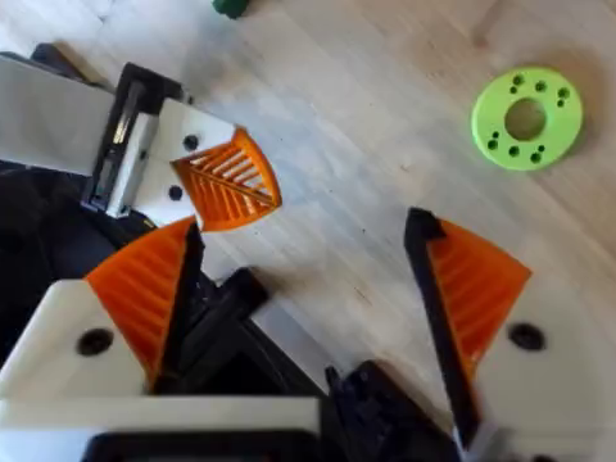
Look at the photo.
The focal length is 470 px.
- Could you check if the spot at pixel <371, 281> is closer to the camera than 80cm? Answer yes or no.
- Yes
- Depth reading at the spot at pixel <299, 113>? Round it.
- Approximately 48cm
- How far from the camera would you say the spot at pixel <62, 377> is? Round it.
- Approximately 13cm
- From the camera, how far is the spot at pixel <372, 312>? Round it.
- Approximately 50cm
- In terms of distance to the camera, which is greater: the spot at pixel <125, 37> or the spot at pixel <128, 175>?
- The spot at pixel <125, 37>
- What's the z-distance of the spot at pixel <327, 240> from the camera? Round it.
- Approximately 49cm
